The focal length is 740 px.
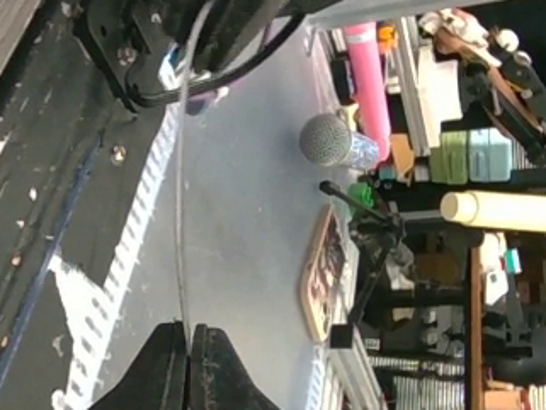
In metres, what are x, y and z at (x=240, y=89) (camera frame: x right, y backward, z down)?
(-0.028, -0.593, -0.092)

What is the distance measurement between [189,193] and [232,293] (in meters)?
0.10

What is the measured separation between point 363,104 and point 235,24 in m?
0.82

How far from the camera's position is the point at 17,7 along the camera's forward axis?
0.33 m

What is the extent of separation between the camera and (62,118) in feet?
1.17

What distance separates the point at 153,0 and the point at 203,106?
10.3 cm

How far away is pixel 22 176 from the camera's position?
12.68 inches

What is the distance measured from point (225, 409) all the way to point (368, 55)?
87.2 cm

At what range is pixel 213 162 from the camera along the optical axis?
53.1 centimetres

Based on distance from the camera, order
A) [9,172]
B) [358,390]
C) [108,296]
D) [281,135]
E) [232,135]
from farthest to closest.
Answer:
[358,390] → [281,135] → [232,135] → [108,296] → [9,172]

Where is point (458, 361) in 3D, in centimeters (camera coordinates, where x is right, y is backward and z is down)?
(84.3, -345.1, 72.4)

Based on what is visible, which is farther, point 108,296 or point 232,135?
point 232,135

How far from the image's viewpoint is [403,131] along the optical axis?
4.850ft

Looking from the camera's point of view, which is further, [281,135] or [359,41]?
[359,41]

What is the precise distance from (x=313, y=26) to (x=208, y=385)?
2.491 ft

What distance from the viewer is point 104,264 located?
0.38 meters

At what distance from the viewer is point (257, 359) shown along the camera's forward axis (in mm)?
583

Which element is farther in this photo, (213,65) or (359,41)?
(359,41)

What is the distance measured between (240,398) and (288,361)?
56.7 cm

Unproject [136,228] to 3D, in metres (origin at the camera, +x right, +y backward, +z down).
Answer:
(-0.078, -0.412, 0.014)

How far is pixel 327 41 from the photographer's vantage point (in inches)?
35.14

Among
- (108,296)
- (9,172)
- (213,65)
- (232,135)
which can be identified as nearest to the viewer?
(213,65)

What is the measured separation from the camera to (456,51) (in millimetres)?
1458
